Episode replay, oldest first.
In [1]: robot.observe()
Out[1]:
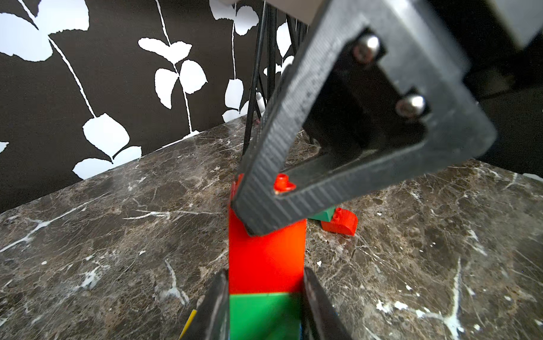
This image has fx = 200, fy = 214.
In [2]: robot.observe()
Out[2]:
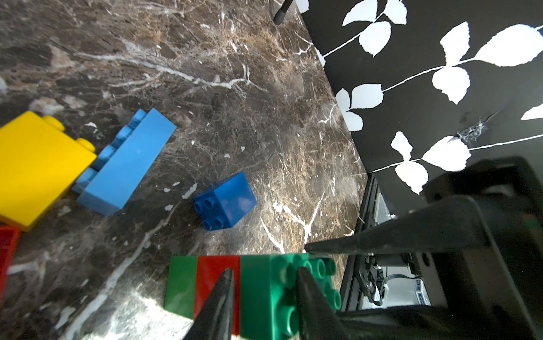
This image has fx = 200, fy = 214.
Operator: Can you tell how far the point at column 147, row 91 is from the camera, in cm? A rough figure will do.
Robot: 16 cm.
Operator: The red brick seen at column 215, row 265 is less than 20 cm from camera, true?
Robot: Yes.
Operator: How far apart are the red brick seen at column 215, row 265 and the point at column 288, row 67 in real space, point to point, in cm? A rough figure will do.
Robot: 38 cm.
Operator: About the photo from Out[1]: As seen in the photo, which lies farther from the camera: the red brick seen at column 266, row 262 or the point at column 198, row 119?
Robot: The point at column 198, row 119.
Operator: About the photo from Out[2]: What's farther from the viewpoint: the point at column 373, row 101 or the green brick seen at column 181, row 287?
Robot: The point at column 373, row 101.
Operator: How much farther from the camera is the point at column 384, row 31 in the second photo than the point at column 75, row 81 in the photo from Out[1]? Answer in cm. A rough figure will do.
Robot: 20 cm.
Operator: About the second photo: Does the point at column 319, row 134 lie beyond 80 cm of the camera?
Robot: No.
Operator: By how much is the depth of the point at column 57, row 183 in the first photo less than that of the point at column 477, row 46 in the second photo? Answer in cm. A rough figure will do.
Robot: 9 cm.
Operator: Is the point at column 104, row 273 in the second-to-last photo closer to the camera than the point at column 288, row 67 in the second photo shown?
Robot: Yes.
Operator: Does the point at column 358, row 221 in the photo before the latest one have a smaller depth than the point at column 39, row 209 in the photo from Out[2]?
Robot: No.
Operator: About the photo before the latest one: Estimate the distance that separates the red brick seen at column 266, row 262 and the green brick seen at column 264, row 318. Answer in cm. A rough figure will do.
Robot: 2 cm.
